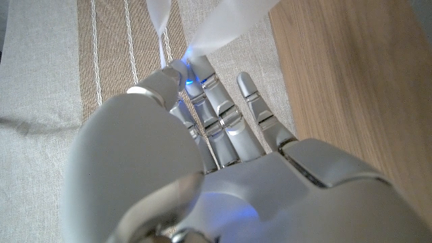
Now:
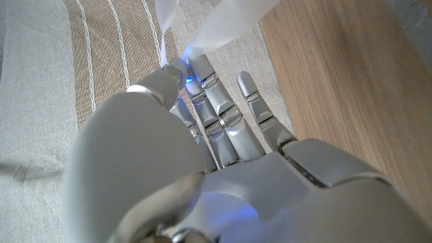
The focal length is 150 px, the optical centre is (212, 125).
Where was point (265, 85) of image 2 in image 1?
[266, 61]
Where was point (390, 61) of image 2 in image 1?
[383, 13]
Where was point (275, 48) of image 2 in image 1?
[278, 23]
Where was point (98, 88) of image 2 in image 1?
[102, 52]
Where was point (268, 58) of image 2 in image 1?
[271, 35]
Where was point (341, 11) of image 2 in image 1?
out of view
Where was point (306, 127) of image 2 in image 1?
[302, 99]
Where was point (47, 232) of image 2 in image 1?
[48, 183]
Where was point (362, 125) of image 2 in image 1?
[353, 84]
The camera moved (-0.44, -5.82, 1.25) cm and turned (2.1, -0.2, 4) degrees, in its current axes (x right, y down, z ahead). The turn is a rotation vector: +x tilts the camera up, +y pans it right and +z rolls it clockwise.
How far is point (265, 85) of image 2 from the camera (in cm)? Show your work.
Same point in image 1: (266, 61)
Lens distortion: small, but non-square pixels can throw off triangulation
Depth ≈ 40.9 cm
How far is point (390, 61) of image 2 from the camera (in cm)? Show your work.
Same point in image 1: (383, 13)
Lens distortion: small, but non-square pixels can throw off triangulation
Depth ≈ 15.5 cm
